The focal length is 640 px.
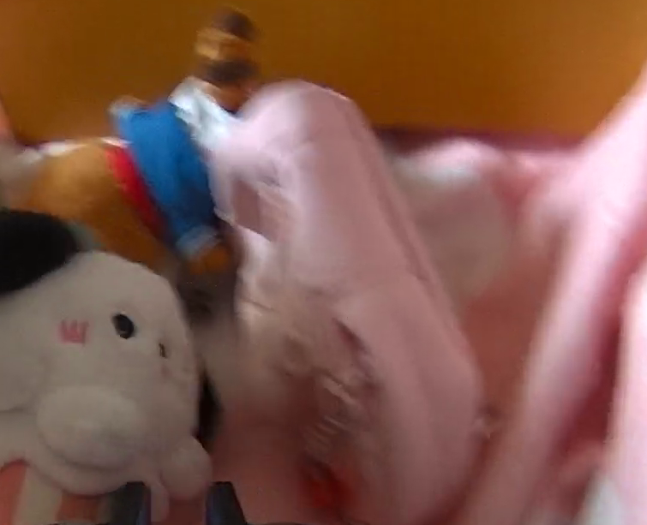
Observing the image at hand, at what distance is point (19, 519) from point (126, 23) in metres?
0.216

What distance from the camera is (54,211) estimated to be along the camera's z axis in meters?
0.224

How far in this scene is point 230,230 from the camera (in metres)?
0.236

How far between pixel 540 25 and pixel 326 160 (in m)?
0.120

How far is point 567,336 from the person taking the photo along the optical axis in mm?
169

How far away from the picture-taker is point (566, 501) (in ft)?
0.519

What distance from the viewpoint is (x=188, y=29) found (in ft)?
0.847

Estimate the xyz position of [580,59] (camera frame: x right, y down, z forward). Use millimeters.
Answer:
(104, -81, 231)

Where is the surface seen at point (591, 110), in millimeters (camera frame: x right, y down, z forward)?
(112, -63, 243)

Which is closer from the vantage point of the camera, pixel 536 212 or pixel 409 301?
pixel 409 301

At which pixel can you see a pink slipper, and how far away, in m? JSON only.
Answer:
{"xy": [350, 316], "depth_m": 0.157}

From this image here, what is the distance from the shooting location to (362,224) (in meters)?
0.167

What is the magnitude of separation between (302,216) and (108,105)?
17.1 centimetres

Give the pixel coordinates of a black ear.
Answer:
(3, 255)

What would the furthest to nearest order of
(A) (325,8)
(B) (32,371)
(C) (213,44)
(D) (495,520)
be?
(A) (325,8)
(C) (213,44)
(D) (495,520)
(B) (32,371)

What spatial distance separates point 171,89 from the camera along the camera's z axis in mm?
281

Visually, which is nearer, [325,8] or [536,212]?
[536,212]

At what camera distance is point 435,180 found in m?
0.264

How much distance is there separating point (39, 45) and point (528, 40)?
21.6 cm
